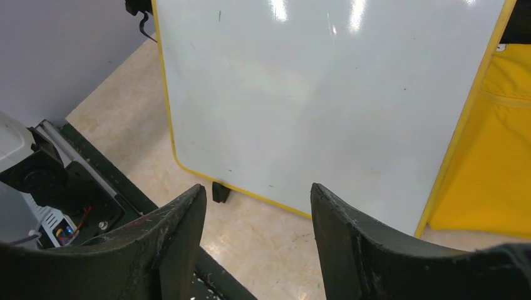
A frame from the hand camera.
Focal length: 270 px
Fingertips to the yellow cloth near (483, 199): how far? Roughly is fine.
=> About 271 mm from the yellow cloth.
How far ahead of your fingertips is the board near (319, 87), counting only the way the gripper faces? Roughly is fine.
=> Looks like 141 mm.
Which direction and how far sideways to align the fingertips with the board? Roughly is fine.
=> About 58 mm to the right.
